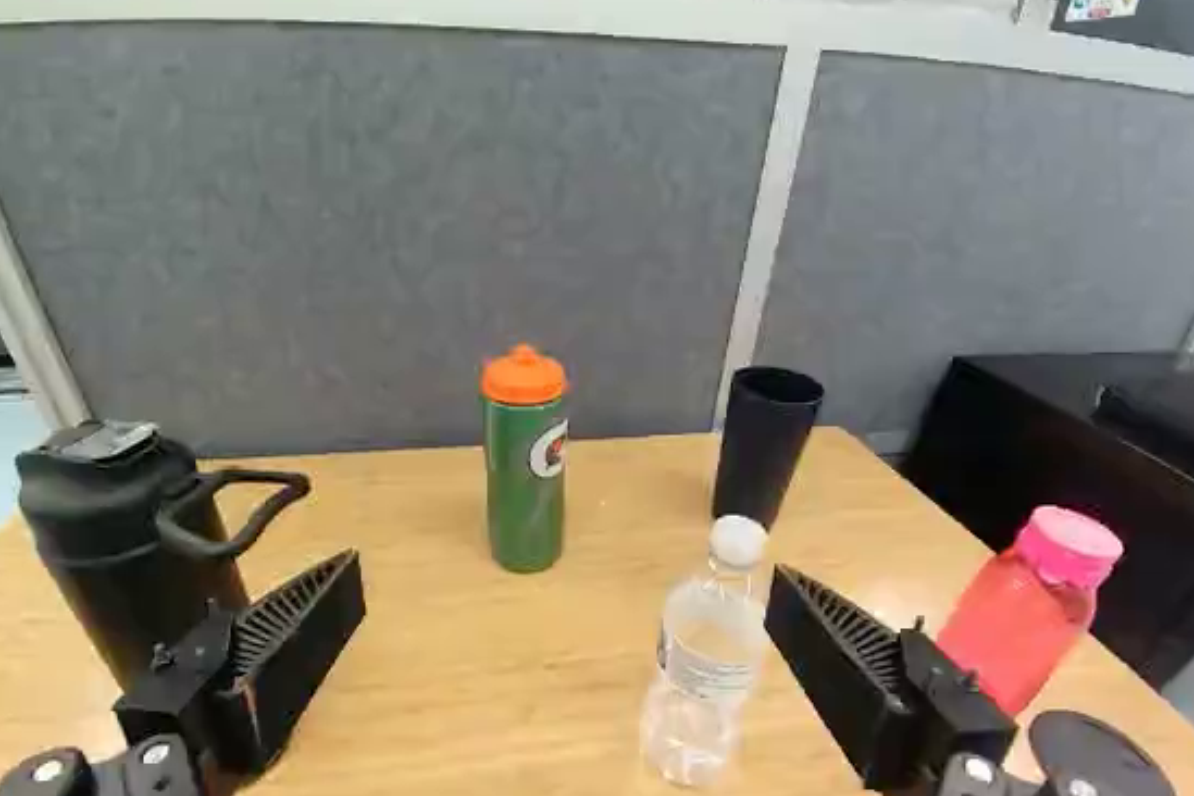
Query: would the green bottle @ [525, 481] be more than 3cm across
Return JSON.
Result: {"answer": true}
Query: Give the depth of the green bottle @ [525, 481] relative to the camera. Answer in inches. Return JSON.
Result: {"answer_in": 18.2}
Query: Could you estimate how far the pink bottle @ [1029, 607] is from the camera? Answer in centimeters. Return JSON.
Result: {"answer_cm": 33.9}
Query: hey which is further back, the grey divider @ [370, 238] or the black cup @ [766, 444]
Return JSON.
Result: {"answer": "grey divider"}
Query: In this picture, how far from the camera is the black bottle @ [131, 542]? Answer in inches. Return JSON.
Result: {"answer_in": 9.2}
